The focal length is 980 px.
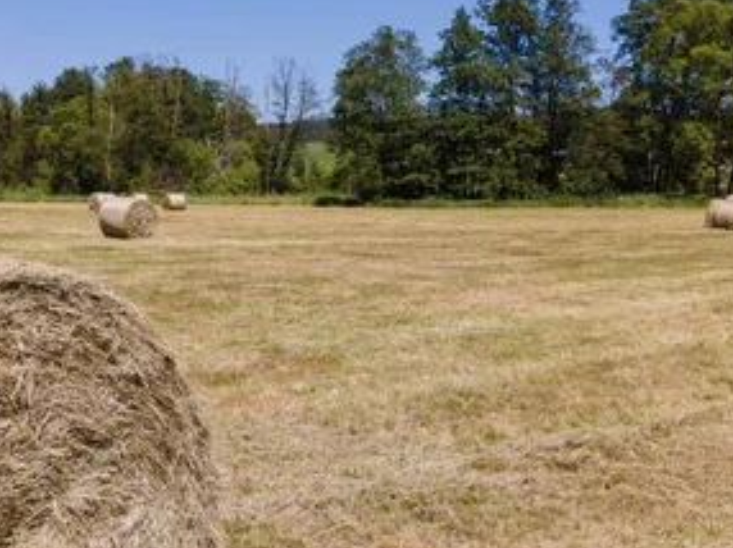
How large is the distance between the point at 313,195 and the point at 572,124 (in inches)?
656

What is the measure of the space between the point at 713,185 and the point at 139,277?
50042mm

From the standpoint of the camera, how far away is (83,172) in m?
73.9

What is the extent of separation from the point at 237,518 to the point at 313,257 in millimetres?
17848

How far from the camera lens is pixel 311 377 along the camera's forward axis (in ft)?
34.7

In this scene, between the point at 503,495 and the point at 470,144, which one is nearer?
the point at 503,495

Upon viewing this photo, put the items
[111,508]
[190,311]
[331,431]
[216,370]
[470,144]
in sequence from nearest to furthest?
[111,508] → [331,431] → [216,370] → [190,311] → [470,144]

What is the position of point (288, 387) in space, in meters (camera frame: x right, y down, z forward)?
(-0.82, 1.18, 10.10)

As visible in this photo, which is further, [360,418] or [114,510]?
[360,418]

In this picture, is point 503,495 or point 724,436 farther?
point 724,436

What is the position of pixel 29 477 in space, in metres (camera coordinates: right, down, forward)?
(-1.47, 0.89, 4.12)

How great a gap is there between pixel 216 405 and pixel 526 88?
189ft

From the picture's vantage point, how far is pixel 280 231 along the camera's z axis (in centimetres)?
3388

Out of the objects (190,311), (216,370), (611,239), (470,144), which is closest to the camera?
(216,370)

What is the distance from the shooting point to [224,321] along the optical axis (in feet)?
45.9

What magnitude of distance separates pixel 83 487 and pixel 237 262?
58.6 ft

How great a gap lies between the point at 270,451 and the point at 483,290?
1073 cm

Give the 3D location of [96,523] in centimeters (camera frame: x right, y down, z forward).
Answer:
(-124, 115, 434)

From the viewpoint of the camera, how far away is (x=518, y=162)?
61.4 metres

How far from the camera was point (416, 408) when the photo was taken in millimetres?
9418

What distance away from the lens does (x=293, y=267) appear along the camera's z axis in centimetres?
2136

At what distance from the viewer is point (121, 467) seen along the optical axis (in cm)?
452

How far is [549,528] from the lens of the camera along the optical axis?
6490mm
